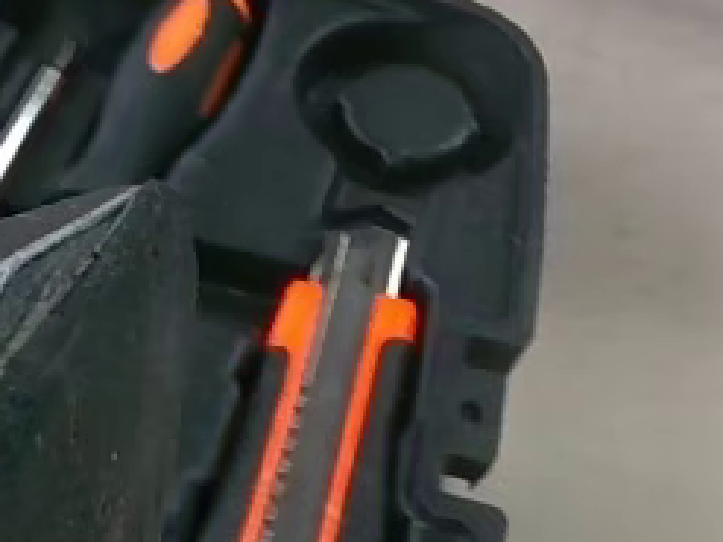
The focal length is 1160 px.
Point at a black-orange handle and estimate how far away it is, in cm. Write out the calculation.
Position in the image: (174, 77)
Edges: (115, 72), (209, 120)
Size in the image = sqrt((209 - 115)^2 + (120 - 72)^2) = 106 px
Actual size: about 2.5 cm
Depth = focal length * actual size / size in the image = 1160 * 2.5 / 106 = 27.4 cm
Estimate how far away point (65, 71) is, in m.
0.273
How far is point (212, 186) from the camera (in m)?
0.245
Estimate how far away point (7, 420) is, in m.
0.062
